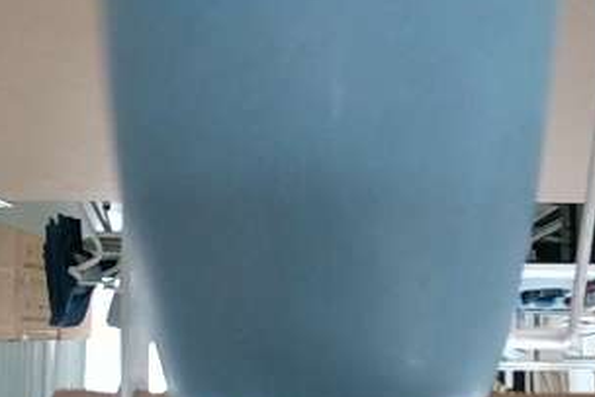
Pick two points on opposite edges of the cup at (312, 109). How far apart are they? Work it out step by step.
Actual size ≈ 7.7 cm
Opposite edges: (112, 109), (547, 109)
Size in the image = 547 − 112 = 435 px
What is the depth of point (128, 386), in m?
0.162
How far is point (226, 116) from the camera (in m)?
0.118
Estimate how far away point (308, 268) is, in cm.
12.2
